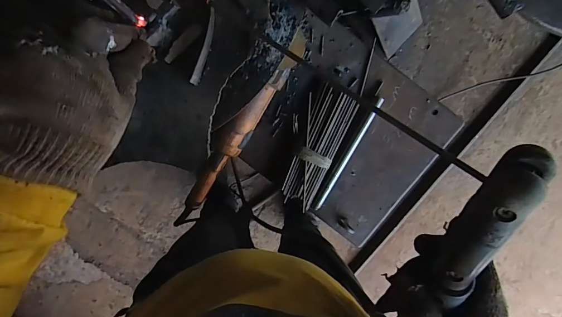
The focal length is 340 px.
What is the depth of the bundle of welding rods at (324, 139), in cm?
64.1
